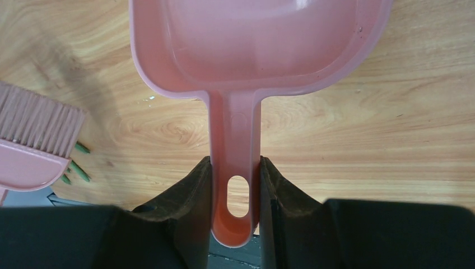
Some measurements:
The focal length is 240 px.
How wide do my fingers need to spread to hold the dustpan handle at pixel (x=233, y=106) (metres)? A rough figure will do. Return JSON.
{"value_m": 0.02}
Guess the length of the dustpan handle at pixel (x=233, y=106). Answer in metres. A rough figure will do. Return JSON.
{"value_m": 0.08}
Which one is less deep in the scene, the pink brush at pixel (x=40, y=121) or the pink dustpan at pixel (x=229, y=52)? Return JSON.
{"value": "pink dustpan"}
